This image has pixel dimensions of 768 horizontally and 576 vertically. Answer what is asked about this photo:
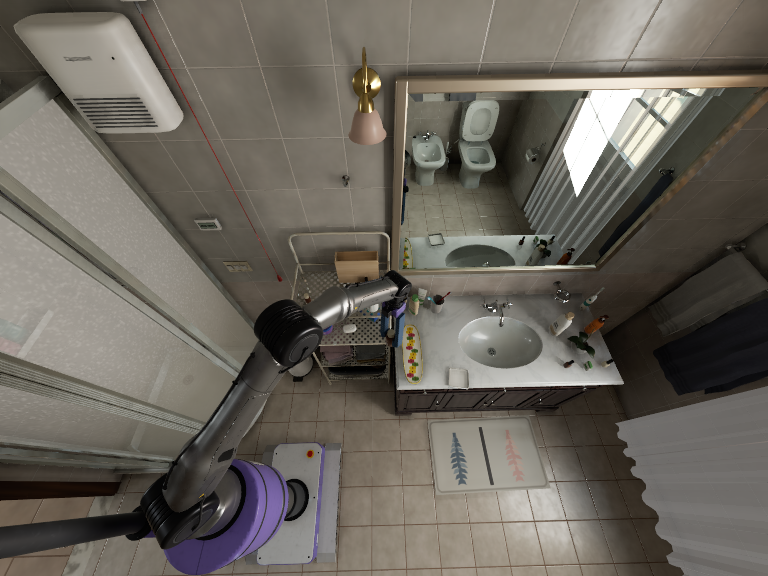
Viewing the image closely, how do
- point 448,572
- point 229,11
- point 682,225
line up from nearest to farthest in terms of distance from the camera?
point 229,11
point 682,225
point 448,572

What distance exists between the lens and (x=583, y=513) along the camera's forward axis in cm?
183.0

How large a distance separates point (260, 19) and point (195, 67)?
232 mm

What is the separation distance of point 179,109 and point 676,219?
1.960 meters

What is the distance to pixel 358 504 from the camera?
6.115 feet

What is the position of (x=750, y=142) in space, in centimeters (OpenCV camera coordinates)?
(126.0, -50.0, 101.3)

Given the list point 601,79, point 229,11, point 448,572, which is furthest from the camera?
point 448,572

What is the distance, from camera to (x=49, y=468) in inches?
60.51

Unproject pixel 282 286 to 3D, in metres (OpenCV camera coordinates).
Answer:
(-0.578, -0.009, 1.679)

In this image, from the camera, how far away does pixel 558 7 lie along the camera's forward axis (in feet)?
2.338

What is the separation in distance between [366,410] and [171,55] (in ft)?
6.911

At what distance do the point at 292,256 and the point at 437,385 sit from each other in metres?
0.980

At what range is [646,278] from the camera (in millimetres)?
1691

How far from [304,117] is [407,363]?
47.00 inches

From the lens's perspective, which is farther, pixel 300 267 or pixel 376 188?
pixel 300 267

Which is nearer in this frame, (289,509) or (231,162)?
(231,162)

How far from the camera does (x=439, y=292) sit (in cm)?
176.8

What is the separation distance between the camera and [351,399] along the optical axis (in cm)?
221.8

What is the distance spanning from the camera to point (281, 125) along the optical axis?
93.1 cm

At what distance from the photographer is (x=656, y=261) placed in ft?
5.118

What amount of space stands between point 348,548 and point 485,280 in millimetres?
1773

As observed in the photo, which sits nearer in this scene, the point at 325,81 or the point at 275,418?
the point at 325,81

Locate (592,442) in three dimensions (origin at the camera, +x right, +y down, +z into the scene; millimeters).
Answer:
(1448, 1073, 2046)
